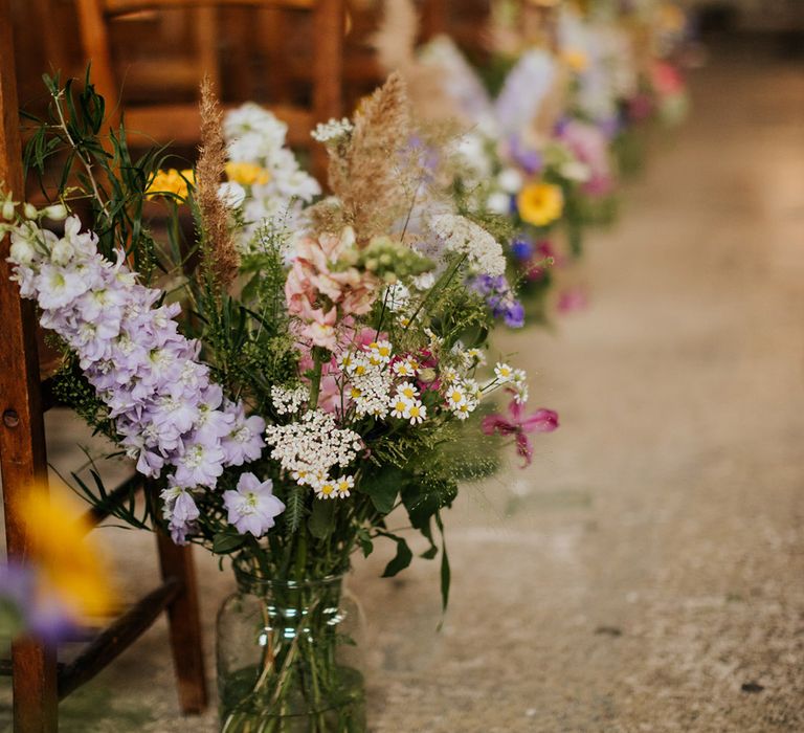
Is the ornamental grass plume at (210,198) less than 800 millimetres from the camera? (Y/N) N
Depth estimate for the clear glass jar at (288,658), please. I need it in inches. Approximately 48.0 inches
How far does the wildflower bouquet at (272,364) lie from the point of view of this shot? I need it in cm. Approximately 113.7 centimetres
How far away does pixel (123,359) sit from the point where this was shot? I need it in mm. Approximately 1081 millimetres
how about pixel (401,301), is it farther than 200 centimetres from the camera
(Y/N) N
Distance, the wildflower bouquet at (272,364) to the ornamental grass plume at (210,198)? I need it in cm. Approximately 12.1 centimetres
